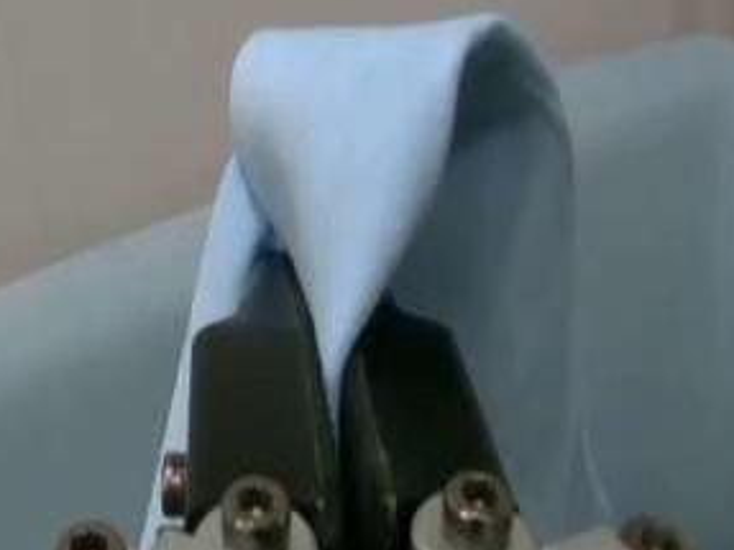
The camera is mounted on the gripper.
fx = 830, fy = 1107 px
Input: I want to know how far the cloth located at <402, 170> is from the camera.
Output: 125 millimeters
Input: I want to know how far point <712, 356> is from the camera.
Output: 822 millimeters
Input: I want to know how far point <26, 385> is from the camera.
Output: 536 millimeters
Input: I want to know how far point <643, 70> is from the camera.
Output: 773 millimeters
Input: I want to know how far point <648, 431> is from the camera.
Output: 800 millimeters
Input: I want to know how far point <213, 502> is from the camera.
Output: 100 millimeters
